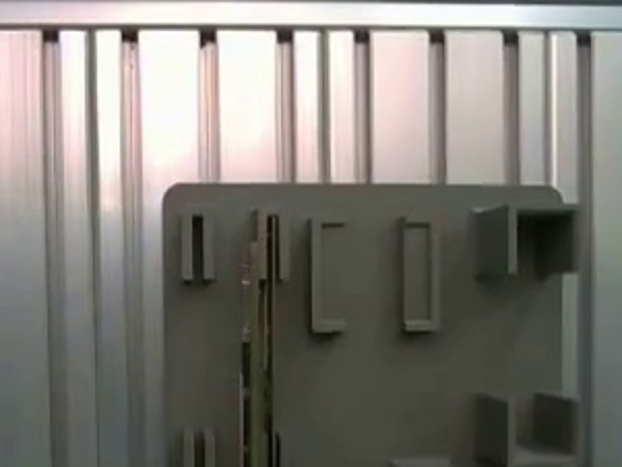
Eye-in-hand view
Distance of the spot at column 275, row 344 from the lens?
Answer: approx. 16.0 in
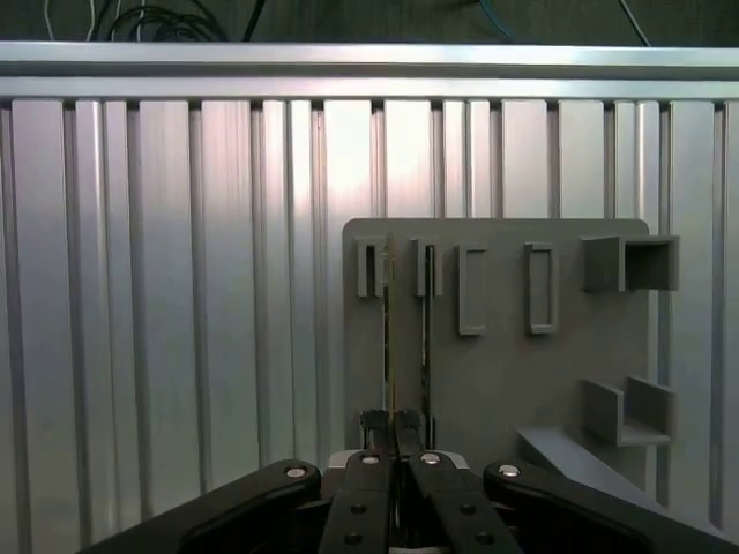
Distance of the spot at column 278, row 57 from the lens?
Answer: approx. 11.6 in
